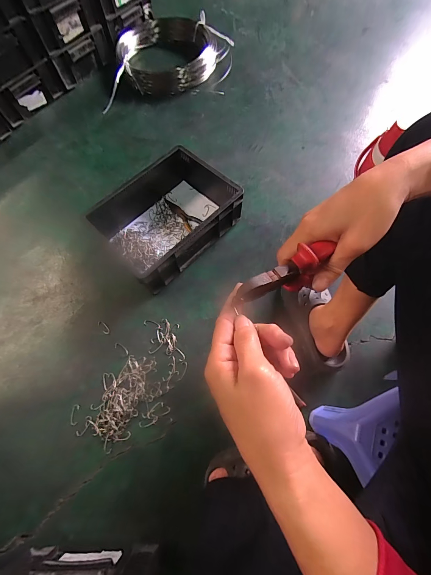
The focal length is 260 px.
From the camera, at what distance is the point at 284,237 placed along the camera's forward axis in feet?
2.362

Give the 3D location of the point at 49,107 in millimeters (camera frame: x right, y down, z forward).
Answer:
(-630, -684, 997)

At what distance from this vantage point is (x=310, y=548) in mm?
149

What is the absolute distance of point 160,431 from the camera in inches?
21.75

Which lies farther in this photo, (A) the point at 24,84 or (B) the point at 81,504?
(A) the point at 24,84

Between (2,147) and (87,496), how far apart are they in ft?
3.573

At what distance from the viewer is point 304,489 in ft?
0.508

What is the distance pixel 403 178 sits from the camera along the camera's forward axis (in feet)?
0.682

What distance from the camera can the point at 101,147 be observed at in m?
0.887

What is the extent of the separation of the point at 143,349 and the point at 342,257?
0.512m

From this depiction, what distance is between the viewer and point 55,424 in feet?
1.861

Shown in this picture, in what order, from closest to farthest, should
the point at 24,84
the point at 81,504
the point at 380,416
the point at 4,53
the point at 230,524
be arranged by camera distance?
1. the point at 230,524
2. the point at 380,416
3. the point at 81,504
4. the point at 4,53
5. the point at 24,84

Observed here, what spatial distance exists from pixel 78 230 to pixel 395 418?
0.824 meters

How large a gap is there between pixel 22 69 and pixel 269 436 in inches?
49.97

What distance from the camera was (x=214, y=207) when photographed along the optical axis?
0.769 m

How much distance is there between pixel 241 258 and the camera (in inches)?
27.93

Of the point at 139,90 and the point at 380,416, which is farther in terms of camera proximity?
the point at 139,90

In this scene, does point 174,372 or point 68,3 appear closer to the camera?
point 174,372

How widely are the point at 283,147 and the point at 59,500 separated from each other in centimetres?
107.1

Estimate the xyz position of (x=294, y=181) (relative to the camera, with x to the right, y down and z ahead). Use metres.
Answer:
(0.240, -0.324, 0.805)

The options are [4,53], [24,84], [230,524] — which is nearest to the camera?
[230,524]

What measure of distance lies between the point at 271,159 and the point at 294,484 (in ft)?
2.826

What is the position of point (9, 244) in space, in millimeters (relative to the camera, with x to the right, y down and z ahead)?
(-601, -124, 767)
